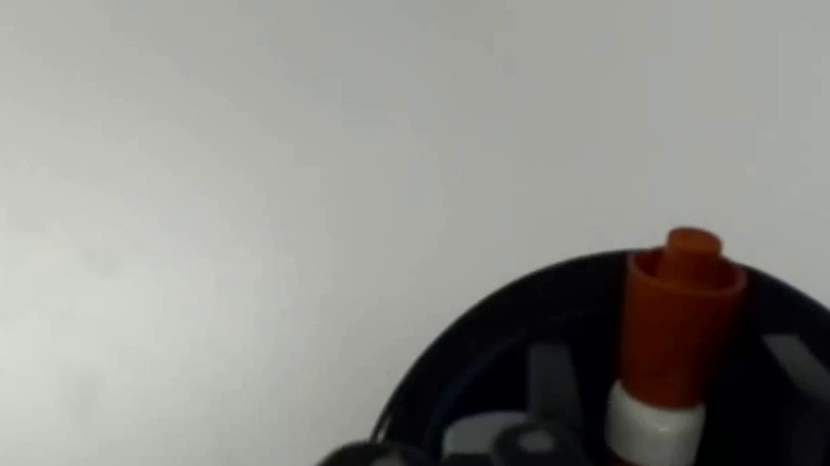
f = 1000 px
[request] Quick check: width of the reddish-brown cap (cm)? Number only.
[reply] 1.7
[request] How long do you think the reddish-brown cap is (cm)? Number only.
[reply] 2.9
